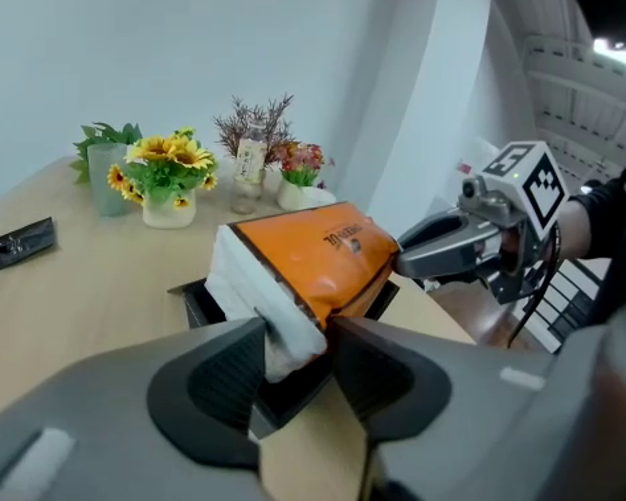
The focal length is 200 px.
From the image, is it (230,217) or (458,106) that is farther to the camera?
(458,106)

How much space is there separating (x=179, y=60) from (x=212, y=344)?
89.7cm

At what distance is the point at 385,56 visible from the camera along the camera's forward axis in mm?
699

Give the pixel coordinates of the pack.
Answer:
[319,254]

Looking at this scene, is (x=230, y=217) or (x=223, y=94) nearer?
(x=230, y=217)

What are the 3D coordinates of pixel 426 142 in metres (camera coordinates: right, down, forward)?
(0.579, -0.523, 0.841)

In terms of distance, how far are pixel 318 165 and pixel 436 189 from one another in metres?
0.965

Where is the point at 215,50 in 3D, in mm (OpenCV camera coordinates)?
(-346, -716, 459)

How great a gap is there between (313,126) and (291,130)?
0.108 m

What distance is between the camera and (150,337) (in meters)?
0.179

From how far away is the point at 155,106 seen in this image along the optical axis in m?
0.489

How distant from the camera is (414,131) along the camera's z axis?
0.777 m

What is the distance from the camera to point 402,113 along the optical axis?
2.337 ft

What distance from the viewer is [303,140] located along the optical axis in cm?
84.7

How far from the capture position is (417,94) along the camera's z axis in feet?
2.183

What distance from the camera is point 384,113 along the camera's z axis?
78.7 centimetres

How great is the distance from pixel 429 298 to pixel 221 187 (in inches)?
24.40

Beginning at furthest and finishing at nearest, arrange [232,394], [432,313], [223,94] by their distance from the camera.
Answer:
[223,94] → [432,313] → [232,394]
